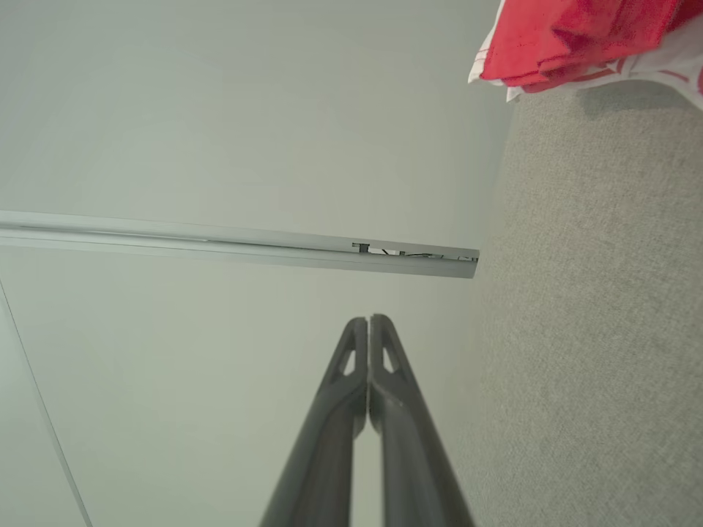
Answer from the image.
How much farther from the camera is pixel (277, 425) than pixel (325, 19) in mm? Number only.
277
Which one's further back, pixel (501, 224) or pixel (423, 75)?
pixel (423, 75)
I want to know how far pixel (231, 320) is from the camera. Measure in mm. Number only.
792
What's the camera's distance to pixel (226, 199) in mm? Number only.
705
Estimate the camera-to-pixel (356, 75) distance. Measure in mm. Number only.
632
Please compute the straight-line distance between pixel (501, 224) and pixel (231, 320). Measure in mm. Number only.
620
